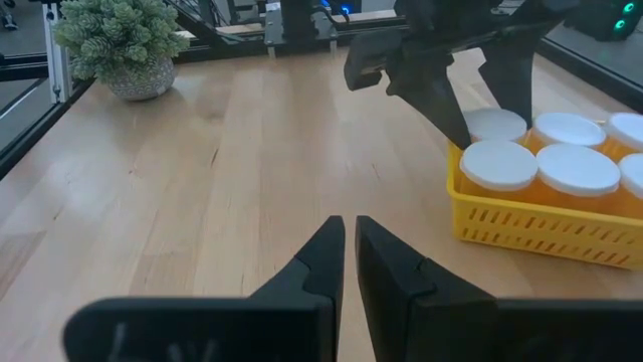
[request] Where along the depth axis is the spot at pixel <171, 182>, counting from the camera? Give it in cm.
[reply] 32.6 cm
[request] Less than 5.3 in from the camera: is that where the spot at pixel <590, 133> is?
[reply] no
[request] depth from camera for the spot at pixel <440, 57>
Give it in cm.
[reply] 23.8 cm
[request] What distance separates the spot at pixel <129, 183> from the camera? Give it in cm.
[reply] 32.8 cm
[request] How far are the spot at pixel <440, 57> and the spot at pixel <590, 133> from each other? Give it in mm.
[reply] 122 mm
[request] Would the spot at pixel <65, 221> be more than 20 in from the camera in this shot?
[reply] no
